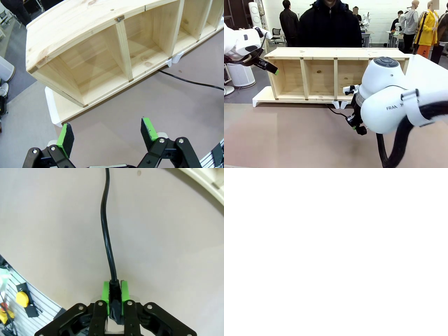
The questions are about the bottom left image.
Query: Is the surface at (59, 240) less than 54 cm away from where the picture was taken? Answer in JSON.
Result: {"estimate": true}
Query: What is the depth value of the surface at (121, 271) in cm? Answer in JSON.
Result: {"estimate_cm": 25.5}
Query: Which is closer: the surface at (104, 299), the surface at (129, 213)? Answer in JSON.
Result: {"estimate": "surface at (104, 299)"}
